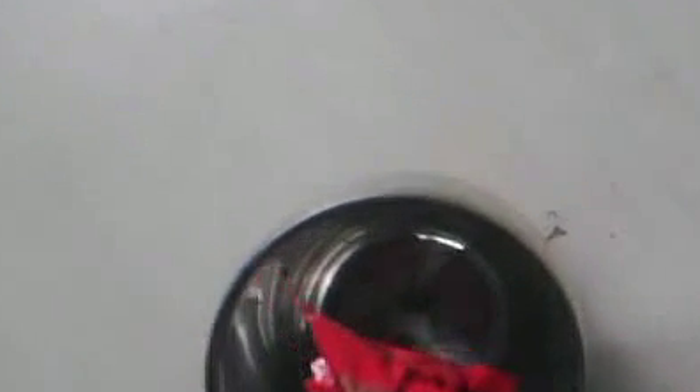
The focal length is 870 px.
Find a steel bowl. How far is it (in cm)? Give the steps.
Pixel: (472, 315)
Edge pixels: (208, 350), (575, 319)
Size in pixels = √((575 − 208)² + (350 − 319)²) = 368 px
Actual size ≈ 6.7 cm
Distance from the camera = focal length × actual size ÷ size in pixels = 870 × 6.7 ÷ 368 = 15.8 cm
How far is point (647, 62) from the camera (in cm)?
22.6
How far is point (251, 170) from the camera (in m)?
0.233
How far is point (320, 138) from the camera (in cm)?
23.2
